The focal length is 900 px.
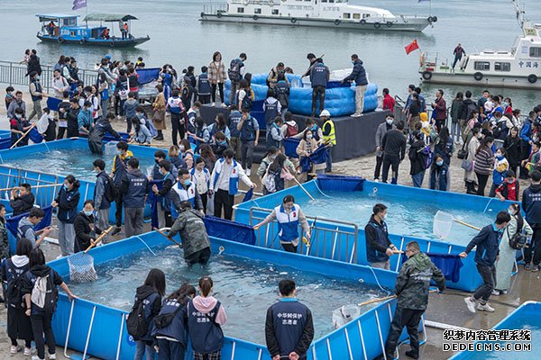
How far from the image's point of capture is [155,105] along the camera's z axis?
2378 cm

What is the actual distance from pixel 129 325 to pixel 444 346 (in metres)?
4.23

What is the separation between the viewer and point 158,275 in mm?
10508

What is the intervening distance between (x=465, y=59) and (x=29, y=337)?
1819 inches

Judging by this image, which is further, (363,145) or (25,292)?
(363,145)

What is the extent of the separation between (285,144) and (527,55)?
33.4 meters

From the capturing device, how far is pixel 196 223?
13.4 metres

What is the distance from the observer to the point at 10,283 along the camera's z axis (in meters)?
11.1

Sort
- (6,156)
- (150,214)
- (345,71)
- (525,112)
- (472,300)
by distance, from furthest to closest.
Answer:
(525,112) > (345,71) > (6,156) > (150,214) > (472,300)

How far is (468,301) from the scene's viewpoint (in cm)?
1340

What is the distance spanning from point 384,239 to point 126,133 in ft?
38.2

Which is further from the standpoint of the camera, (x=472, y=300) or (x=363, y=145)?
(x=363, y=145)

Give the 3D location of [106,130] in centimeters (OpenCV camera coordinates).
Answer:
(-383, -117, 2094)

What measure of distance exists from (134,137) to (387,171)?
659 centimetres

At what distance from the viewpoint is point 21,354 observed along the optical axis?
37.6ft

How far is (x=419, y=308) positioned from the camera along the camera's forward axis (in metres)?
11.3

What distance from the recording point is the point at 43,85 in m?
33.7

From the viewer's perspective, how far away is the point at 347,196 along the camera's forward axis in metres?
18.9

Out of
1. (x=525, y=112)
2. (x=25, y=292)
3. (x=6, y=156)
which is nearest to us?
(x=25, y=292)

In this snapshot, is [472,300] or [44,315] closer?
[44,315]

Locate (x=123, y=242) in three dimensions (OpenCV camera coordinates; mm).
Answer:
(-2362, 1010, 14438)

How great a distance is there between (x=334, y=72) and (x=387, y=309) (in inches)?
712

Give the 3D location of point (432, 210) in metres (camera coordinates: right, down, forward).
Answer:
(3.27, 0.61, 18.09)
